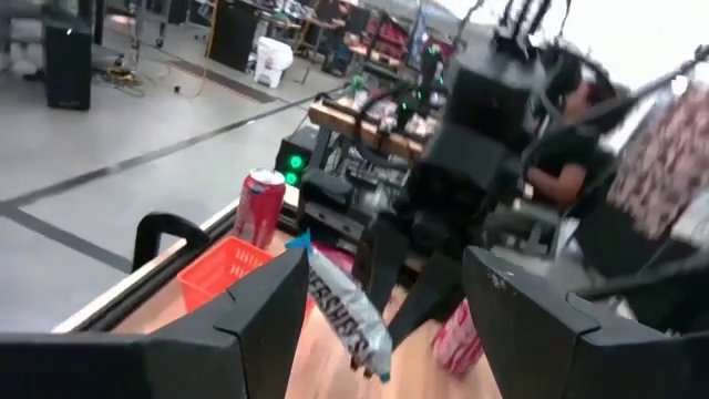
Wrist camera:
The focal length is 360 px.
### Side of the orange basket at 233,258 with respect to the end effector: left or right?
left

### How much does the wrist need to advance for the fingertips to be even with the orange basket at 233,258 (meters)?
0.348 m

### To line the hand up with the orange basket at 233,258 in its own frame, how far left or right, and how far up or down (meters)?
left: 0.185 m / down: 0.191 m

